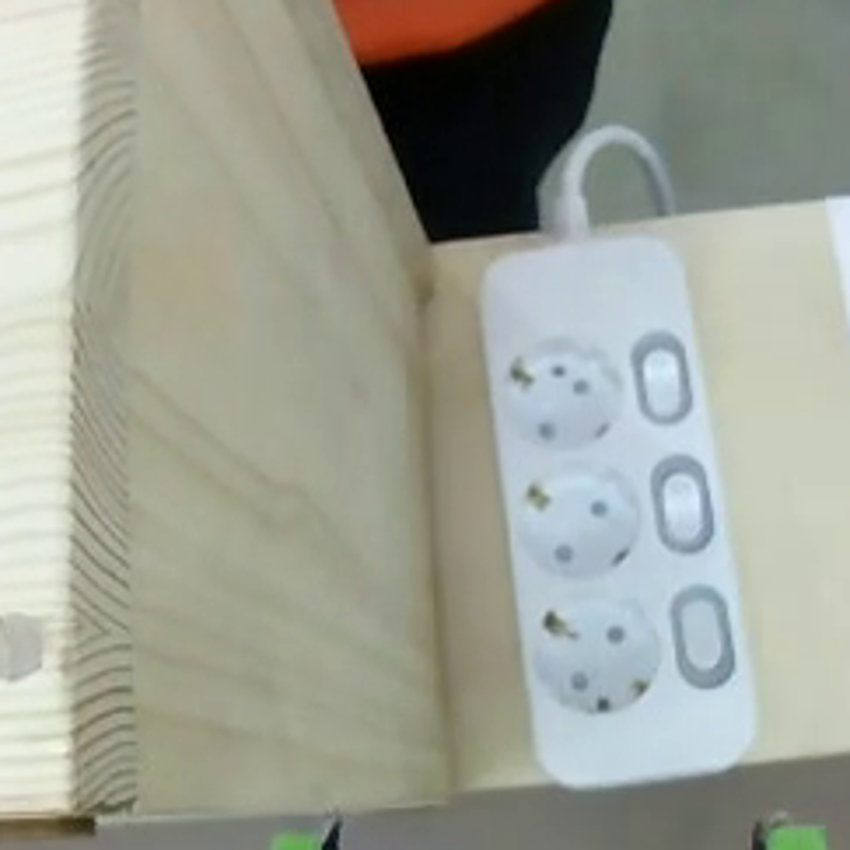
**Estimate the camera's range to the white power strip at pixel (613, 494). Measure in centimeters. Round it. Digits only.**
40

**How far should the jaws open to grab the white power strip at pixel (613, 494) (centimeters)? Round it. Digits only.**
7

